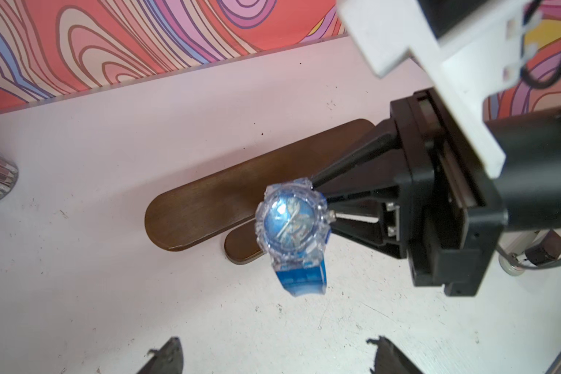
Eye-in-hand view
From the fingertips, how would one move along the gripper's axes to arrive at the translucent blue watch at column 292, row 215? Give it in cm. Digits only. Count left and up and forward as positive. (-0.8, 3.2, 4.5)
